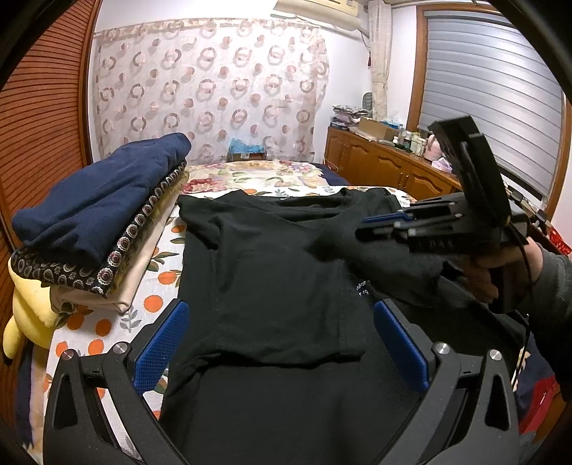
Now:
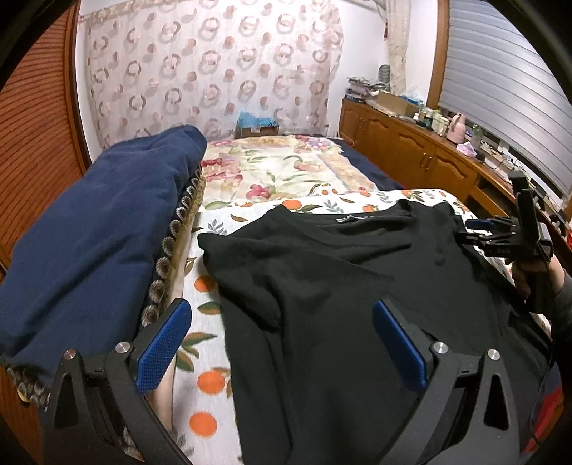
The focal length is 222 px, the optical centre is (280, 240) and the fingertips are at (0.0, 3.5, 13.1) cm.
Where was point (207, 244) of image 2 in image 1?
[182, 200]
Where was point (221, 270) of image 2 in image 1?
[188, 213]
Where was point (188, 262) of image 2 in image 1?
[169, 219]
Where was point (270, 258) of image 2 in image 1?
[222, 212]
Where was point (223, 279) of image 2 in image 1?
[188, 218]
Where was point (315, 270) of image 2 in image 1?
[254, 220]
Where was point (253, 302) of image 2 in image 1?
[205, 230]
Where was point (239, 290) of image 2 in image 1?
[197, 224]
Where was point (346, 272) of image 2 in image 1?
[276, 223]
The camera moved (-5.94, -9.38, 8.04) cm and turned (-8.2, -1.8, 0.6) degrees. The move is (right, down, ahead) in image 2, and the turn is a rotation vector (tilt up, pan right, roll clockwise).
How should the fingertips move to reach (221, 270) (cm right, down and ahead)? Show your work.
In image 1: (188, 213)
Lens distortion: small
Without the rotation = (188, 213) rotated by (8.2, 1.8, -0.6) degrees = (193, 181)
Shift in y = 181 - 270 = -89 px
Pixels from centre = 181 - 240 = -59 px
Depth = (focal length · move down - pixels from centre · move ahead) / shift = (222 · (-9.38) - (-59) · 8.04) / (-89) = (-2082.36 - (-474.36)) / (-89) = -1608 / (-89) = 18.1 cm
Right of the camera ≈ -5.0 cm
Down from the camera ≈ 2.5 cm
From the fingertips = (right, down, depth) - fingertips = (-5.0, 2.5, 18.1) - (0.0, 3.5, 13.1) = (-5.0, -1.0, 5.0) cm
Between the fingers? no
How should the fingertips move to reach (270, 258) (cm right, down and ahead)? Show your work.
In image 1: (222, 212)
Lens distortion: small
Without the rotation = (222, 212) rotated by (8.2, 1.8, -0.6) degrees = (227, 180)
Shift in y = 180 - 258 = -78 px
Pixels from centre = 180 - 240 = -60 px
Depth = (focal length · move down - pixels from centre · move ahead) / shift = (222 · (-9.38) - (-60) · 8.04) / (-78) = (-2082.36 - (-482.4)) / (-78) = -1599.96 / (-78) = 20.5 cm
Right of the camera = (x - centre x) · depth / focal length = (270 - 280) · 20.5 / 222 = -0.9 cm
Down from the camera = (y - centre y) · depth / focal length = (258 - 240) · 20.5 / 222 = 1.7 cm
From the fingertips = (right, down, depth) - fingertips = (-0.9, 1.7, 20.5) - (0.0, 3.5, 13.1) = (-0.9, -1.8, 7.4) cm
Between the fingers? no
